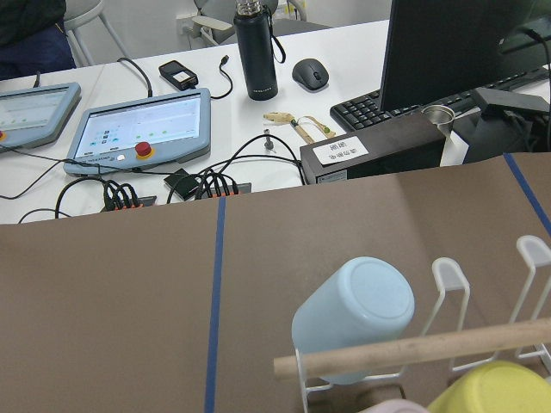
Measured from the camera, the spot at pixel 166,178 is 749 mm away.
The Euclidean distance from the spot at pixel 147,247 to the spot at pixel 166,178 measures 249 mm.
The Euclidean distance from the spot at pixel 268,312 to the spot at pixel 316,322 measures 159 mm.
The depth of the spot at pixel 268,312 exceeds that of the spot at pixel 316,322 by 151 mm.
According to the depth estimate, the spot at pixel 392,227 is 497 mm from the camera.
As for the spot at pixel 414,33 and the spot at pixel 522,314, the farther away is the spot at pixel 414,33.
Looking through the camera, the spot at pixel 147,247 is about 527 mm away.
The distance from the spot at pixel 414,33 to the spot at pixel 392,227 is 252 mm.
